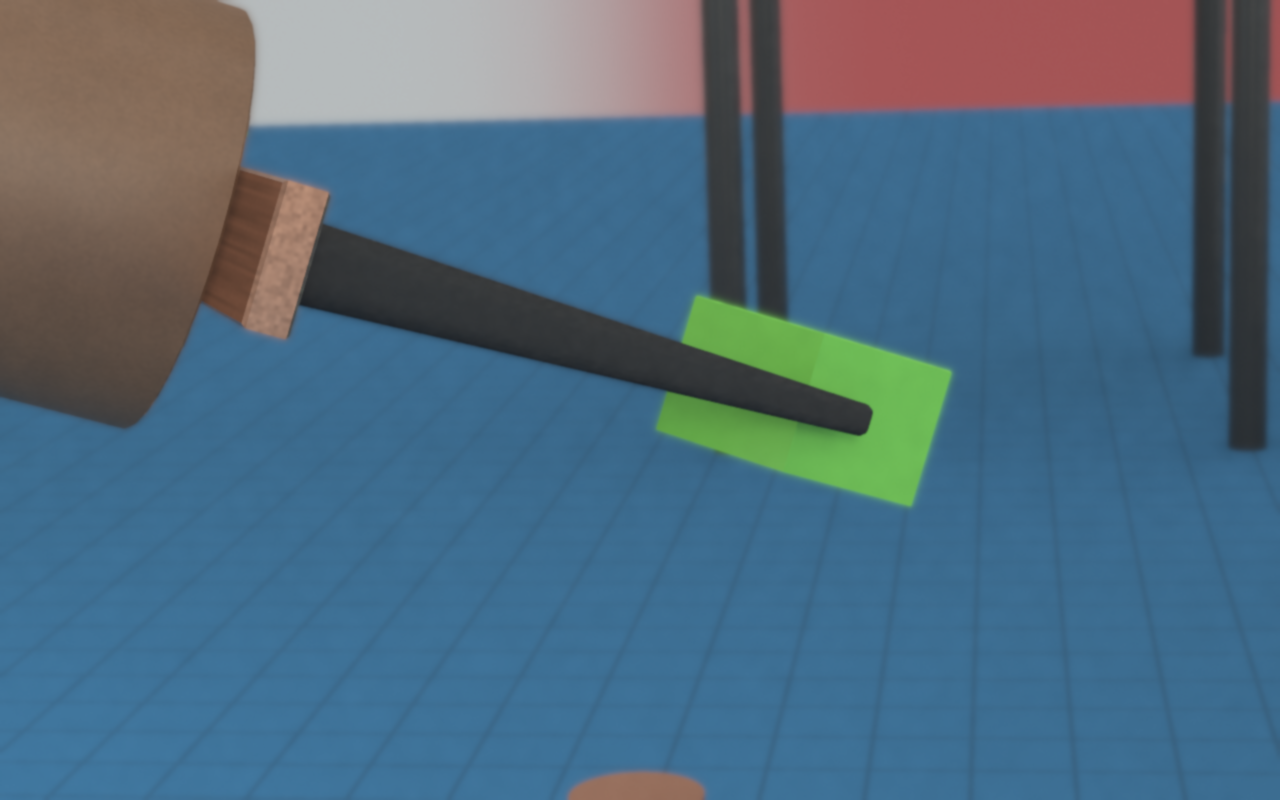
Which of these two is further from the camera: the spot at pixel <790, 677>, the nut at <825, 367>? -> The spot at pixel <790, 677> lies farther out.
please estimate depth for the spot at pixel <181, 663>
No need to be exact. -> Close to 151 cm.
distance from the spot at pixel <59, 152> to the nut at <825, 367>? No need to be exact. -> 11 cm or so.
